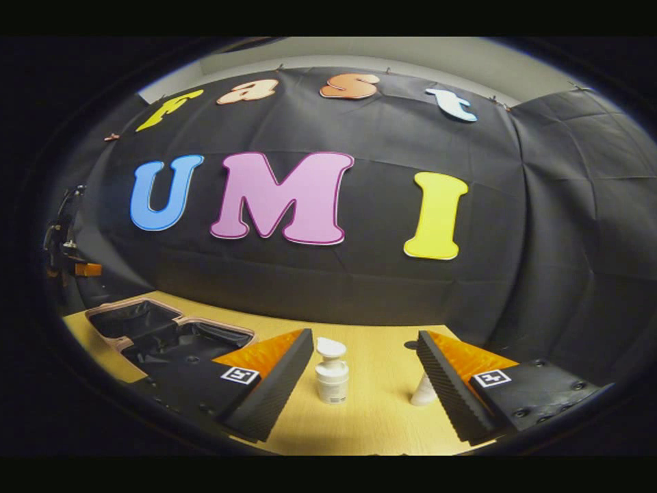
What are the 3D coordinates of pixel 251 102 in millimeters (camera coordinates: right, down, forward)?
(-307, -578, 583)

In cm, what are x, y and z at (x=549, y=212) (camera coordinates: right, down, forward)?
(77.5, -15.1, 46.1)

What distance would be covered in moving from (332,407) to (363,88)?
1.022 meters

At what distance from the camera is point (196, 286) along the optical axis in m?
0.641

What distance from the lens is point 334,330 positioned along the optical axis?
1.951ft

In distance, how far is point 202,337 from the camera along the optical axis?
16.80 inches

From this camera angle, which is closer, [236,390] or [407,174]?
[236,390]

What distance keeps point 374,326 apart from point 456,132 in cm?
80.1

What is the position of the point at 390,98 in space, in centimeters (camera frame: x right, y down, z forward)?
(18.6, -59.3, 57.6)

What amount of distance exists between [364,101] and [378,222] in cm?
48.4

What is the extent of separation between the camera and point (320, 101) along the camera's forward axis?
578 mm

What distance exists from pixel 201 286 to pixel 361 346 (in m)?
0.554

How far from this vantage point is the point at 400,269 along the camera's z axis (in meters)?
0.583

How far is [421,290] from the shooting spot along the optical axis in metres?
0.593

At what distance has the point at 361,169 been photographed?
0.562 meters

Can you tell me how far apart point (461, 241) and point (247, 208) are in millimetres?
641

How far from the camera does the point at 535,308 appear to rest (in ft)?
1.542

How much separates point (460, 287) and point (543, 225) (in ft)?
1.421

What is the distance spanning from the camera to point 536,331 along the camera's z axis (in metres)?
0.436

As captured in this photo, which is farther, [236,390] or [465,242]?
[465,242]
